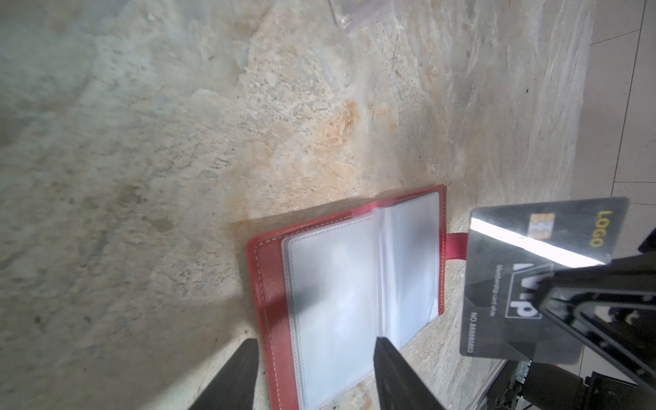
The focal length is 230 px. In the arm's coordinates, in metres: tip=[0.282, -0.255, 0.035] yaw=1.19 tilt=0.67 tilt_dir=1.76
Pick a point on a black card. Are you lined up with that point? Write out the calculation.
Black card: pixel (497, 284)
Spot straight below the gripper: (286, 321)
Gap right in the image ≈ 0.114 m
Gap up in the image ≈ 0.008 m
Image right, in the arm's axes = (cos(yaw), sin(yaw)) = (cos(1.19), sin(1.19)) = (0.372, 0.928)
Image up, in the arm's axes = (-sin(yaw), cos(yaw)) = (-0.928, 0.372)
Move = gap right × image right + gap up × image up = 0.114 × (0.372, 0.928) + 0.008 × (-0.928, 0.372) = (0.035, 0.109) m
New position = tip + move = (0.282, -0.255) + (0.035, 0.109) = (0.317, -0.146) m
Length of the move = √(0.035² + 0.109²) = 0.114 m
Lined up (within 0.02 m)? 0.114 ≥ 0.02, so no
